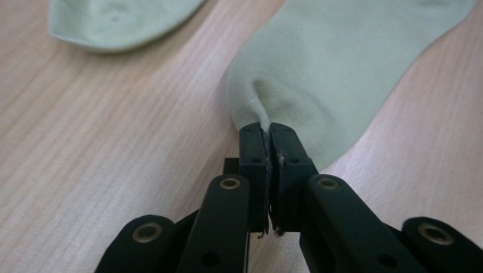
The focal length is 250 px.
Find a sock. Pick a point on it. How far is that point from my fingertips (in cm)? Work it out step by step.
Where the fingertips would meet: at (262, 153), depth ≈ 11.4 cm
Sock: at (106, 25), depth ≈ 14.3 cm
Forward = object depth − fingertip depth = 14.3 − 11.4 = 2.9 cm
Right of the fingertips ≈ -8.9 cm
Down from the fingertips ≈ -7.3 cm
Total distance = √(forward² + right² + down²) = √(2.9² + (-8.9)² + (-7.3)²) = 11.9 cm
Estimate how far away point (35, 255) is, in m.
0.108
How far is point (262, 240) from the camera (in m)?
0.112
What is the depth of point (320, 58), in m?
0.128
